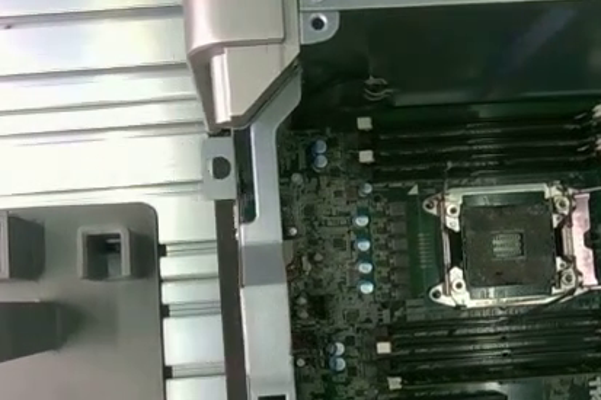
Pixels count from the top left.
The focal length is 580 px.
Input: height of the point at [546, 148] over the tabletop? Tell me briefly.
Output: Measured up from the tabletop, the point at [546, 148] is at 0.020 meters.
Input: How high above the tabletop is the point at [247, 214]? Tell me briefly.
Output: The point at [247, 214] is 0.153 meters above the tabletop.
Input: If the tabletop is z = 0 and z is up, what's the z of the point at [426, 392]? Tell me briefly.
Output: Relative to the tabletop, the height of the point at [426, 392] is 0.017 meters.
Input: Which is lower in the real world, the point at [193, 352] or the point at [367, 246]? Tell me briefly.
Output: Of the point at [193, 352] and the point at [367, 246], the point at [193, 352] is lower.
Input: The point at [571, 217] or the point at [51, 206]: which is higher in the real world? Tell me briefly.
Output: Of the point at [571, 217] and the point at [51, 206], the point at [571, 217] is higher.
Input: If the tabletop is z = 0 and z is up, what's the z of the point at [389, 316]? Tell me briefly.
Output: Relative to the tabletop, the height of the point at [389, 316] is 0.016 meters.
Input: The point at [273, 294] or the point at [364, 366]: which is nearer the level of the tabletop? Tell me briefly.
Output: Of the point at [273, 294] and the point at [364, 366], the point at [364, 366] is lower.
